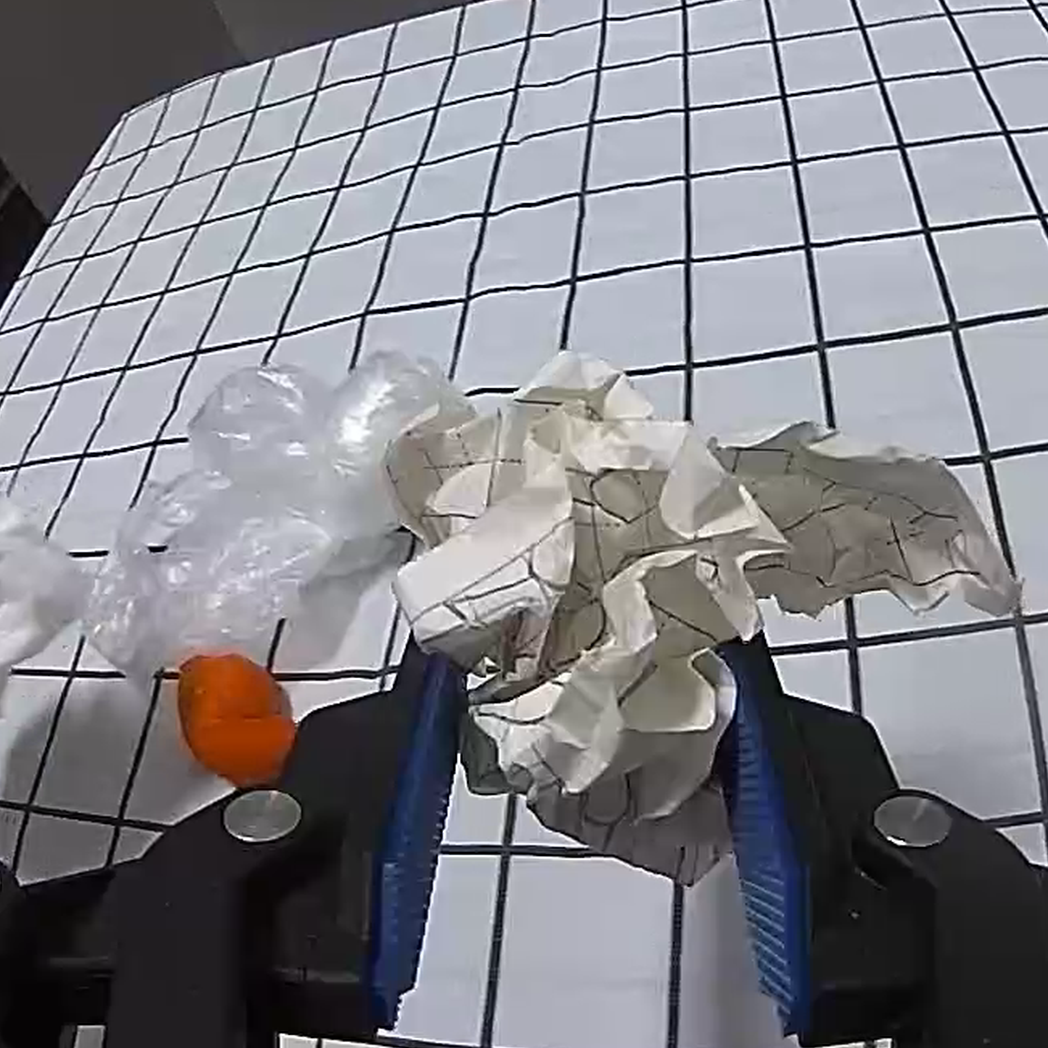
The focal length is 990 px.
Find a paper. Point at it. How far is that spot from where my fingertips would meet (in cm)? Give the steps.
Where the fingertips would meet: pixel (591, 676), depth ≈ 12.9 cm
Paper: pixel (591, 567), depth ≈ 10.0 cm
Ahead = object depth - fingertip depth = 10.0 - 12.9 = -2.9 cm
Right of the fingertips ≈ 0.0 cm
Down from the fingertips ≈ -2.0 cm
Straight-line distance = sqrt(ahead^2 + right^2 + down^2) = sqrt((-2.9)^2 + 0.0^2 + (-2.0)^2) = 3.5 cm
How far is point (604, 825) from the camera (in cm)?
11.5
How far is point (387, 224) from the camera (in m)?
0.385
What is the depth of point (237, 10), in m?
1.233
